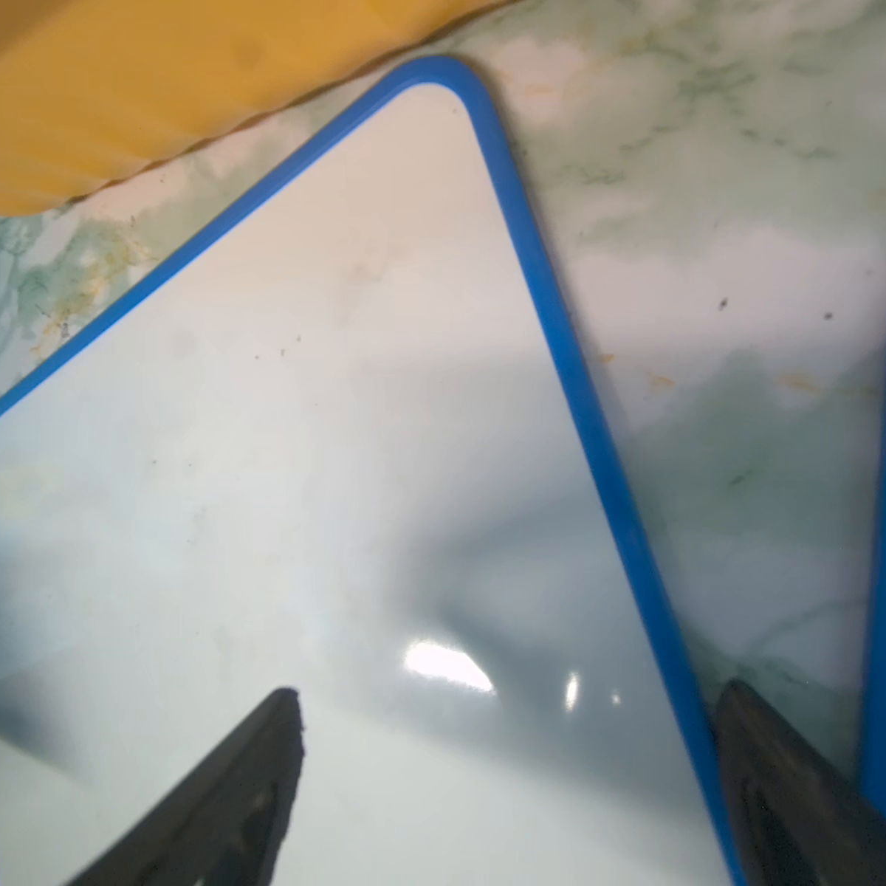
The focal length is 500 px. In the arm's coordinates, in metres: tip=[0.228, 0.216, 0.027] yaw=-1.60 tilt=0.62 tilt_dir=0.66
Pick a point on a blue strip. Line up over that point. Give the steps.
Blue strip: pixel (444, 71)
Going straight down, the gripper lands at: (528, 671)
Error right in the picture ≈ -0.021 m
Error up in the picture ≈ 0.133 m
Picture right, in the arm's axes = (cos(yaw), sin(yaw)) = (cos(-1.60), sin(-1.60)) = (-0.029, -1.000)
Picture up, in the arm's axes = (-sin(yaw), cos(yaw)) = (1.000, -0.029)
Move = error right × picture right + error up × picture up = -0.021 × (-0.029, -1.000) + 0.133 × (1.000, -0.029) = (0.134, 0.017) m
Target = tip + move = (0.228, 0.216) + (0.134, 0.017) = (0.362, 0.233) m
Length of the move = √(0.134² + 0.017²) = 0.135 m
Lined up before moving (within 0.02 m)? 0.135 ≥ 0.02, so no
